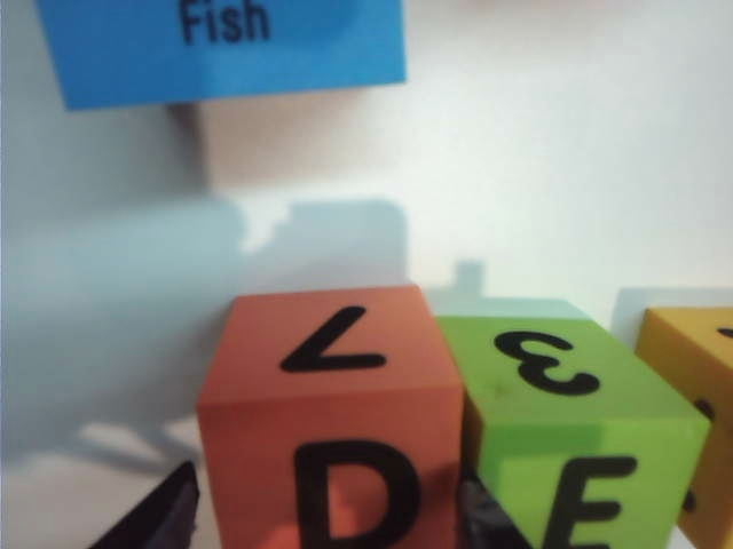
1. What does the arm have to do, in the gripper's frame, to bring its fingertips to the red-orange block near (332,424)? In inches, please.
0.0 in to the right, 0.3 in up, 0.3 in forward
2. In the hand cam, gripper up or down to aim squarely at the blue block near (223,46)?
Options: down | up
up
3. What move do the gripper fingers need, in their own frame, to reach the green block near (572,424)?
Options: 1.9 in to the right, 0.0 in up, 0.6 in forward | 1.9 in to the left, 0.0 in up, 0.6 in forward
1.9 in to the right, 0.0 in up, 0.6 in forward
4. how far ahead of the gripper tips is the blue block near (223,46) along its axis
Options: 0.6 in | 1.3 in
0.6 in
